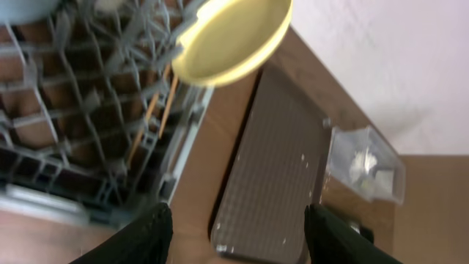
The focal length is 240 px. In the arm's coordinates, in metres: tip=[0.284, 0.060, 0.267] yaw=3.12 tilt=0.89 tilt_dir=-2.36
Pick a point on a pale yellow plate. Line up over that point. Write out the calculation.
Pale yellow plate: pixel (230, 42)
Spot straight below the gripper: (96, 180)
Offset right in the picture ~ 0.128 m
Offset up in the picture ~ 0.184 m
Picture right, in the arm's axes = (cos(yaw), sin(yaw)) = (cos(3.12), sin(3.12)) = (-1.000, 0.022)
Picture up, in the arm's axes = (-sin(yaw), cos(yaw)) = (-0.022, -1.000)
Move = offset right * picture right + offset up * picture up = 0.128 * (-1.000, 0.022) + 0.184 * (-0.022, -1.000) = (-0.132, -0.181) m
Target = tip + move = (0.284, 0.060) + (-0.132, -0.181) = (0.152, -0.121) m
Length of the move = sqrt((-0.132)**2 + (-0.181)**2) = 0.224 m
Lined up already (within 0.02 m)? 0.224 >= 0.02, so no
